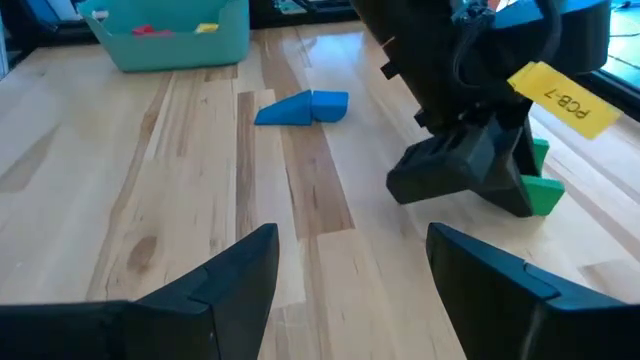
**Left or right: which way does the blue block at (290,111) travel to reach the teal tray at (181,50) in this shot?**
left

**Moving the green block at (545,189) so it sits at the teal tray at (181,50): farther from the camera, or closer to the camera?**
farther

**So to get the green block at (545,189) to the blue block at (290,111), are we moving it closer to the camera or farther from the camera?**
farther

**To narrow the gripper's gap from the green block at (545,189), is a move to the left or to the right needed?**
right

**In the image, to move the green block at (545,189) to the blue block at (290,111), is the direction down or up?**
up

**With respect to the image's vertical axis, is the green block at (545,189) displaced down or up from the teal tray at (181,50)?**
down

